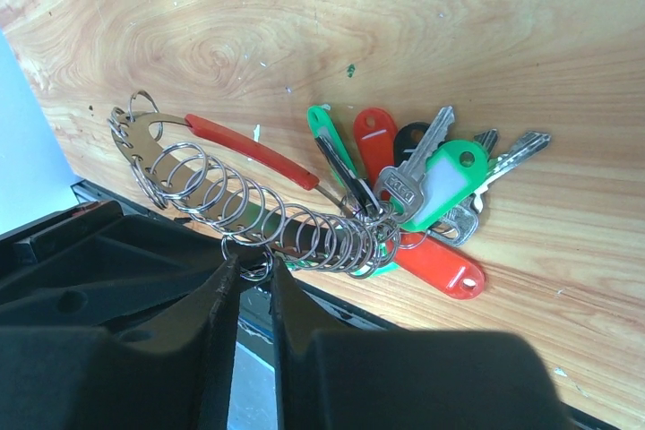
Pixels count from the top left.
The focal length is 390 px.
If grasping right here misses the green tag at (457,163), should the retry be further to the right or left in the camera view?
right
To move the key at (531,143) closer to the middle of the picture, which way would it have to go, left or right?
left
